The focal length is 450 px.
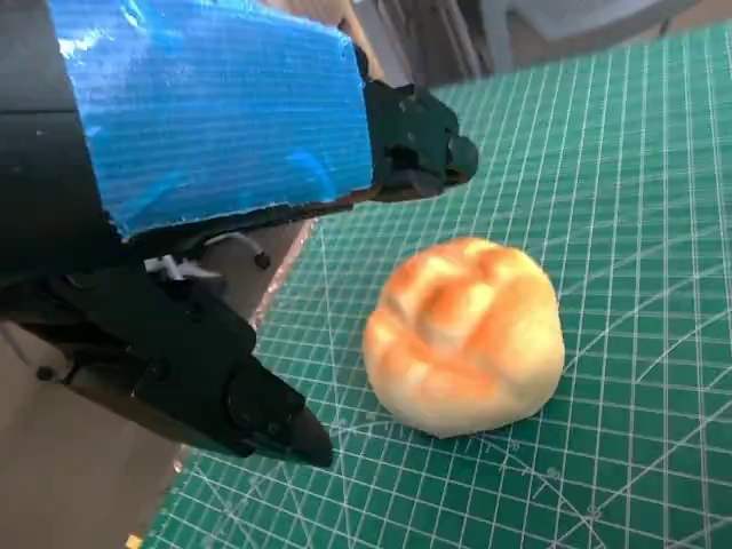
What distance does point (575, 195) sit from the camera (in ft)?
0.717

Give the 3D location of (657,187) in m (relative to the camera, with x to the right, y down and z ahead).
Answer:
(0.132, -0.041, 0.200)

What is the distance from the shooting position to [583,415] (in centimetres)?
15.6

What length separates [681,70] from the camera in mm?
238

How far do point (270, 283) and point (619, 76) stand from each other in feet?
0.791

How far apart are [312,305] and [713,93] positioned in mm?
230

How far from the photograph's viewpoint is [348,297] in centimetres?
24.5

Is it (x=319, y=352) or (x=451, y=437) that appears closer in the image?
(x=451, y=437)

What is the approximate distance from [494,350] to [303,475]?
10.1 cm

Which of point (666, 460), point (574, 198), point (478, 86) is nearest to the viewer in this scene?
point (666, 460)

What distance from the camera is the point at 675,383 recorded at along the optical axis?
14.9cm

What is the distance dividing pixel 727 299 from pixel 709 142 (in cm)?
8.7

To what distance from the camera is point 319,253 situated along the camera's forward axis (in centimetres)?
28.2

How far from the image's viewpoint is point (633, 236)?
7.50 inches

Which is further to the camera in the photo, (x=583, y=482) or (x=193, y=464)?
(x=193, y=464)

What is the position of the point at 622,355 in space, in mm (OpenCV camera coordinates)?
(94, 28, 163)

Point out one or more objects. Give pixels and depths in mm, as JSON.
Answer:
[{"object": "round bun", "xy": [466, 335], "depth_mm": 149}]

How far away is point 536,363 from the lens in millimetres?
145
